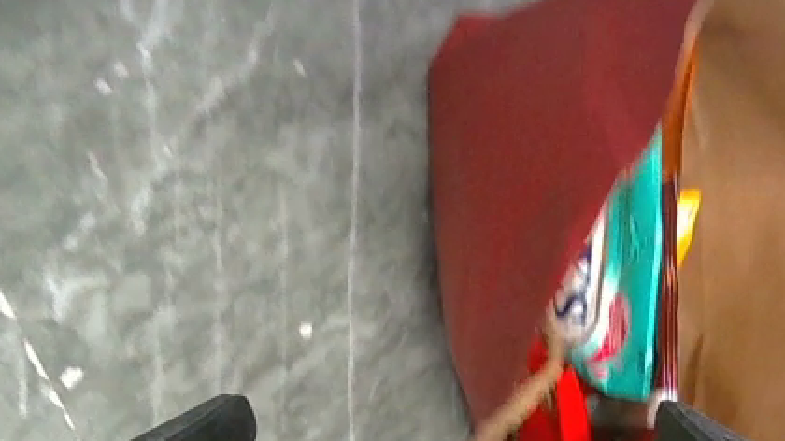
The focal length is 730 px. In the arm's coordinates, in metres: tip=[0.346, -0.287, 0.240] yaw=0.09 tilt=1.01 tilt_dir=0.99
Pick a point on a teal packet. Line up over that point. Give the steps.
Teal packet: pixel (604, 301)
Going straight down, the gripper lands at: (118, 313)
Gap right in the picture ≈ 0.167 m
Gap up in the picture ≈ 0.003 m
Picture right, in the arm's axes = (cos(yaw), sin(yaw)) = (cos(0.09), sin(0.09)) = (0.996, 0.090)
Picture up, in the arm's axes = (-sin(yaw), cos(yaw)) = (-0.090, 0.996)
Move = gap right × picture right + gap up × picture up = 0.167 × (0.996, 0.090) + 0.003 × (-0.090, 0.996) = (0.166, 0.018) m
Goal = tip + move = (0.346, -0.287) + (0.166, 0.018) = (0.512, -0.269) m
Length of the move = √(0.166² + 0.018²) = 0.167 m
Already lined up (within 0.02 m)? 0.167 ≥ 0.02, so no
